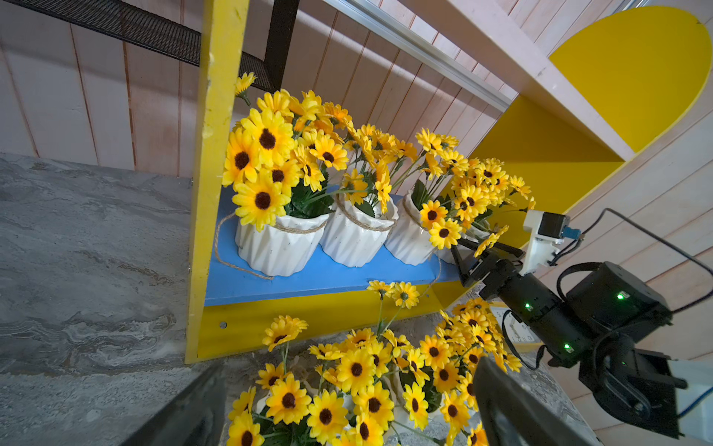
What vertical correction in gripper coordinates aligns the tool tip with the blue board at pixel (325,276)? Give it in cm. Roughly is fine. The up/down offset of the blue board at pixel (325,276) from the tool axis, in the tool frame, is 10 cm down.
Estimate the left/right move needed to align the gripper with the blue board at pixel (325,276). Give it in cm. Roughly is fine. 3 cm to the left, approximately.
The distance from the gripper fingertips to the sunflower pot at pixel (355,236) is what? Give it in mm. 209 mm in a straight line.
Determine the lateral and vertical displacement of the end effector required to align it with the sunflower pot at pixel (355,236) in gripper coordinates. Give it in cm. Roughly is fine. Go 1 cm to the right and 6 cm down.
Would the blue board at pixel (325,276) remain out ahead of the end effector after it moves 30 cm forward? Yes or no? no
